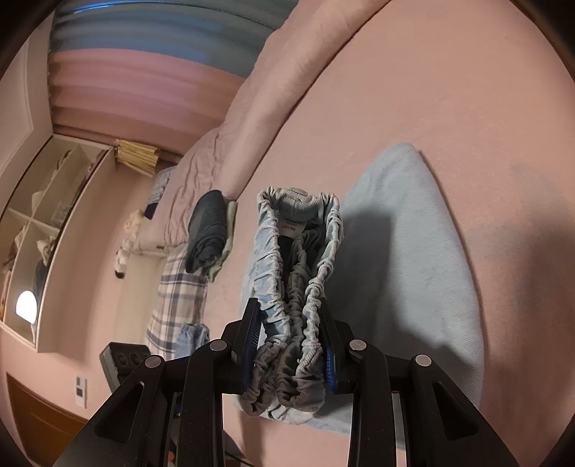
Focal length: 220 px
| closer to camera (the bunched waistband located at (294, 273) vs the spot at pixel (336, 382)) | The spot at pixel (336, 382) |
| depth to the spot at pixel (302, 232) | 13.2cm |
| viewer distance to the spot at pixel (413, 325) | 10.5cm |
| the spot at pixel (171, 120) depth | 118.1cm |
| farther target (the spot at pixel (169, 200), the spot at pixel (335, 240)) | The spot at pixel (169, 200) |
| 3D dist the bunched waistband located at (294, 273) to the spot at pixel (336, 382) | 6.5cm |
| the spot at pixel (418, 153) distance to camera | 12.6cm |
